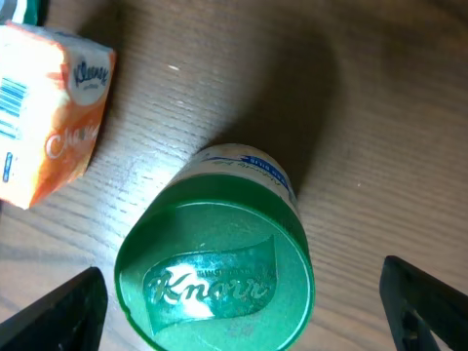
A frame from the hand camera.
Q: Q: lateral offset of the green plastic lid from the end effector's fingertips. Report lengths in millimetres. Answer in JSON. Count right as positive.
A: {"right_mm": -6}
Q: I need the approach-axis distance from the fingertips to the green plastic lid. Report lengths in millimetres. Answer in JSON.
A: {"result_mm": 6}
